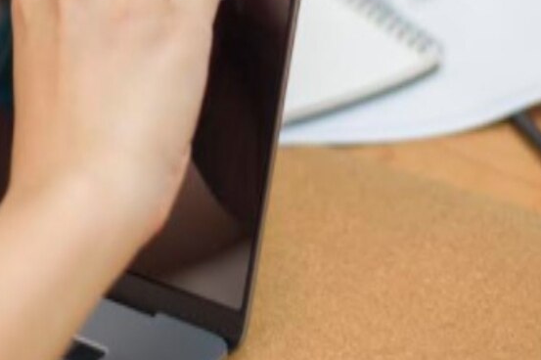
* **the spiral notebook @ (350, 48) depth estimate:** 88.1 centimeters.
